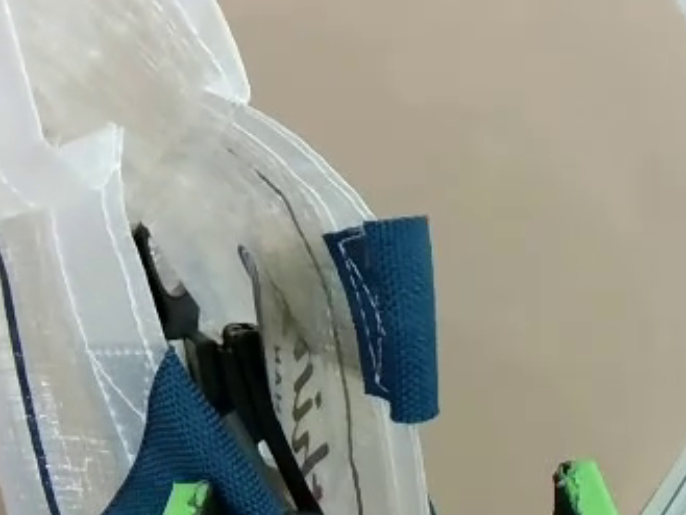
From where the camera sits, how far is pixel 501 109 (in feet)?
1.836

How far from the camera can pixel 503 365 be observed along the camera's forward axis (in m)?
0.485

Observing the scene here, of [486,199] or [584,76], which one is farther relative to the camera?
[584,76]

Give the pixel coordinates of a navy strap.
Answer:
(388, 320)

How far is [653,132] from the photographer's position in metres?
0.681

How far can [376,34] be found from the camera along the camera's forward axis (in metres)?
0.509

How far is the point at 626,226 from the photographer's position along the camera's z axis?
60.9 centimetres

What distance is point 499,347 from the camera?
1.603 ft

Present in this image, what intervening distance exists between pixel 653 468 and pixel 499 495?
0.174 metres

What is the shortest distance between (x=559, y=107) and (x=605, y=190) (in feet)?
0.266

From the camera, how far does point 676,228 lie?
2.152 ft

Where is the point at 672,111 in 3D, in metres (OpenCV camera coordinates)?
(0.335, -0.157, 0.716)

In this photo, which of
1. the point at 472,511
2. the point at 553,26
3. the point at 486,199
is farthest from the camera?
the point at 553,26

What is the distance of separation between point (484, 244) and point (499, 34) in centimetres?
19.3

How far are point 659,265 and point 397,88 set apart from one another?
0.969 ft

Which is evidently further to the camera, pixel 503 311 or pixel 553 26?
pixel 553 26

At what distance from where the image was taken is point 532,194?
21.73 inches

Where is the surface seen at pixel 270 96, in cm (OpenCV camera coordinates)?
(-4.5, -9.7, 44.6)
